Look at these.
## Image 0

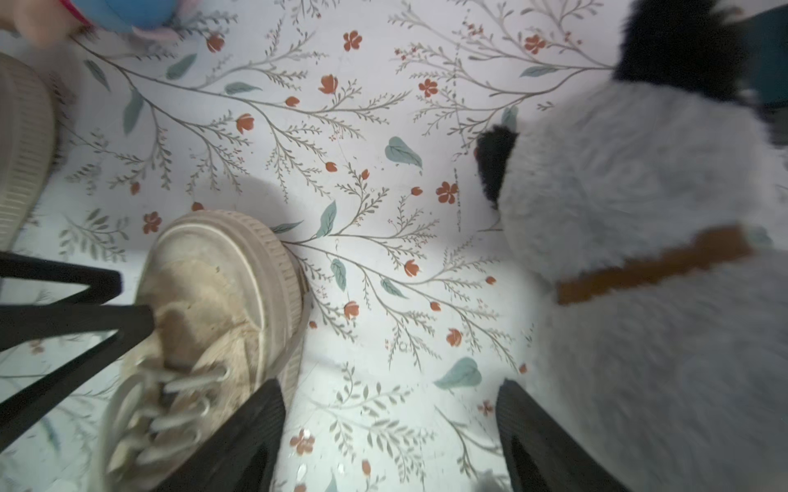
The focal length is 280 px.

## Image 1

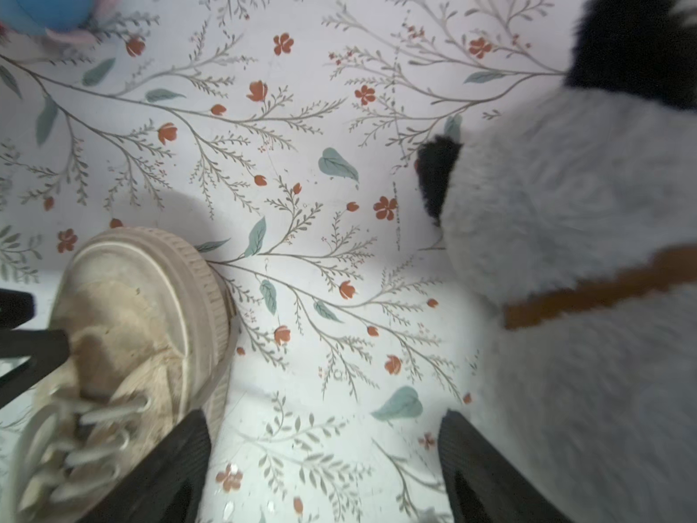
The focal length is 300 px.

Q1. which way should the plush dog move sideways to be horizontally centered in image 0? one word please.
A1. left

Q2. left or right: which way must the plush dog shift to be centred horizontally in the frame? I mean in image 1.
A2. left

